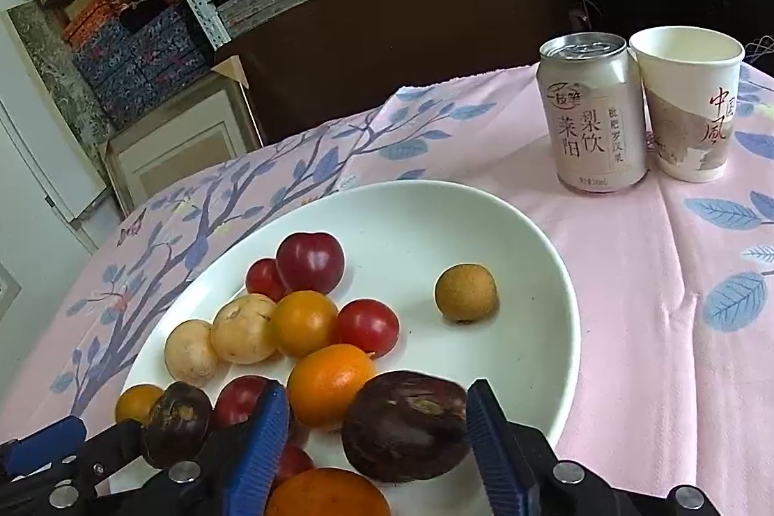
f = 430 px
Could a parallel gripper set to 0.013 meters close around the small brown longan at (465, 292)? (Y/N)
N
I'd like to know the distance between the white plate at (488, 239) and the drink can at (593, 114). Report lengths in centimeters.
approx 9.5 centimeters
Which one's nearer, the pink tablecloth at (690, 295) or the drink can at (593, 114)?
Closer: the pink tablecloth
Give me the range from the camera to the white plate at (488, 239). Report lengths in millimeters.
The white plate at (488, 239) sits about 219 millimeters away.
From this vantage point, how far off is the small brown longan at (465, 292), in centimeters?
About 19.4 centimeters from the camera.
